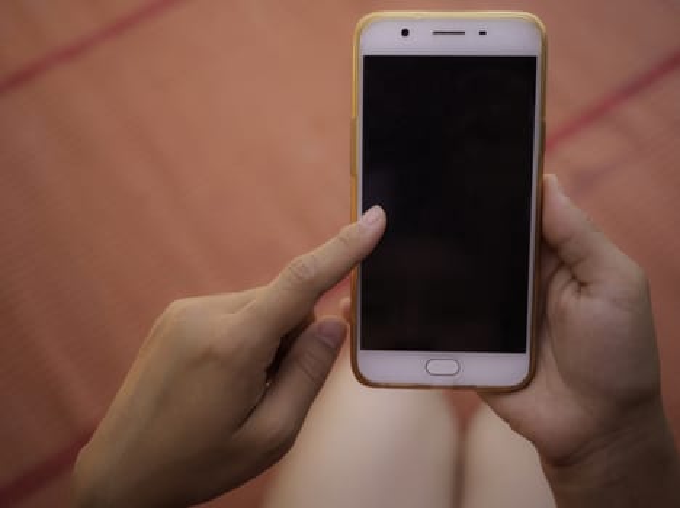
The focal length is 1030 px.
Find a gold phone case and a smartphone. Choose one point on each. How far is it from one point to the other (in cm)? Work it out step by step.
Gold phone case: pixel (353, 182), depth ≈ 42.4 cm
Smartphone: pixel (448, 198), depth ≈ 42.6 cm
Offset in the image plane ≈ 4.0 cm
Depth offset = 42.6 - 42.4 = 0.2 cm
Total distance = √(offset in the image plane² + depth offset²) = √(4.0² + 0.2²) = 4.0 cm
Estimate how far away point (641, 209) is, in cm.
53.6
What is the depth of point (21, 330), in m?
0.54
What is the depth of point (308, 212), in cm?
54.7
